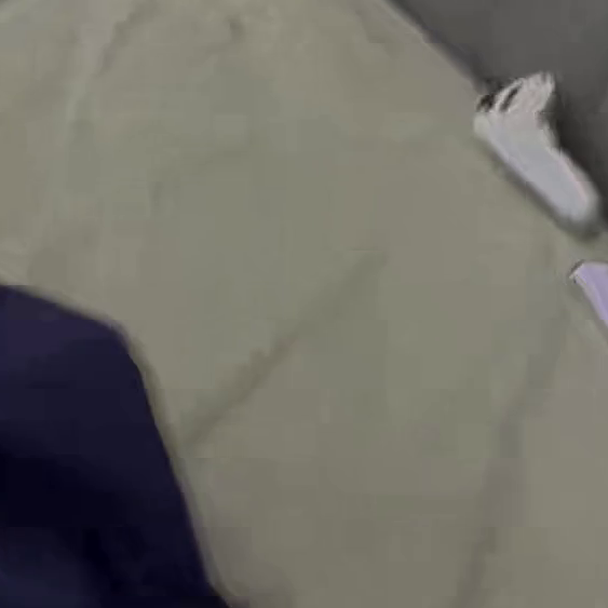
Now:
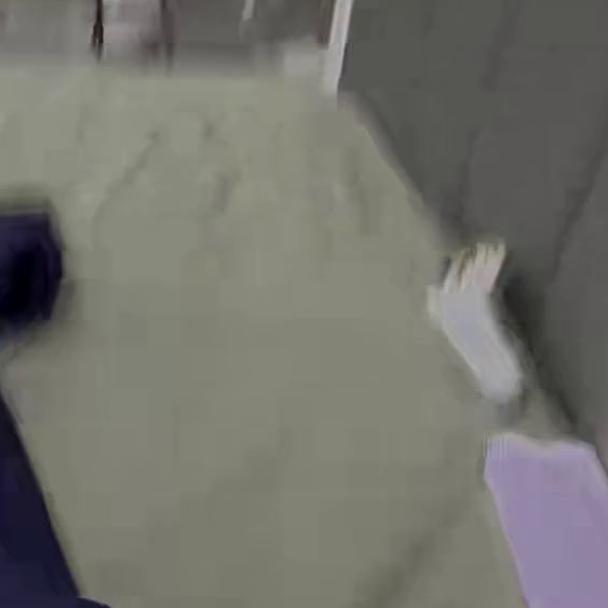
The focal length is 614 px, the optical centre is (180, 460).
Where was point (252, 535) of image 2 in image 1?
[357, 356]
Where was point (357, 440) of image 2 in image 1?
[444, 258]
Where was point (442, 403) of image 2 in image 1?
[517, 226]
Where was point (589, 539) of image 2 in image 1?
out of view
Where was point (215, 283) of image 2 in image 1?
[250, 113]
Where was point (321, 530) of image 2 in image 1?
[431, 350]
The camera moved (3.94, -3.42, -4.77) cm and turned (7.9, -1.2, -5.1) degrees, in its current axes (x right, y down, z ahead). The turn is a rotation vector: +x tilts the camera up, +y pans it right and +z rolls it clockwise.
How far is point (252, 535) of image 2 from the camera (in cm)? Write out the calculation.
Same point in image 1: (357, 356)
Lens distortion: too large to triangulate
Depth by eye ~ 26.3 cm
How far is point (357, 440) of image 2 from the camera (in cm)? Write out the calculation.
Same point in image 1: (444, 258)
Lens distortion: too large to triangulate
Depth by eye ~ 30.4 cm
